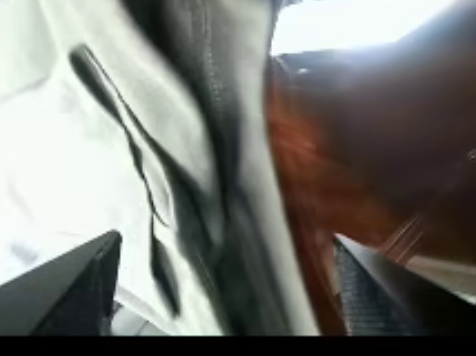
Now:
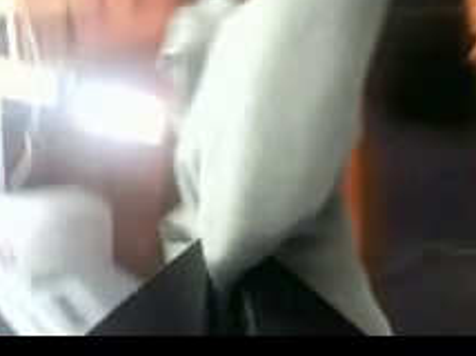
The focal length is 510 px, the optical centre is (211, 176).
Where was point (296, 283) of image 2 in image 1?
on the gripper
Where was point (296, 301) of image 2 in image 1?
on the gripper
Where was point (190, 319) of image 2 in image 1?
on the gripper
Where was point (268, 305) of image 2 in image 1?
on the gripper
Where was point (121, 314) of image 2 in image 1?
on the gripper
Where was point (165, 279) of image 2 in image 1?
on the gripper
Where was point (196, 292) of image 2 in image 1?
on the gripper
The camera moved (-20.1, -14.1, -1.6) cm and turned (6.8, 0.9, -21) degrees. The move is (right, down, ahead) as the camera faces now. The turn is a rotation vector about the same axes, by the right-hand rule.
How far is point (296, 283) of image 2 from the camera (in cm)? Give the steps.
Match in image 1: it moves with the camera, so can't triangulate
Estimated depth ~ 12.3 cm
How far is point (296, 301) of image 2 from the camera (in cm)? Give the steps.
Match in image 1: it moves with the camera, so can't triangulate
Estimated depth ~ 11.4 cm
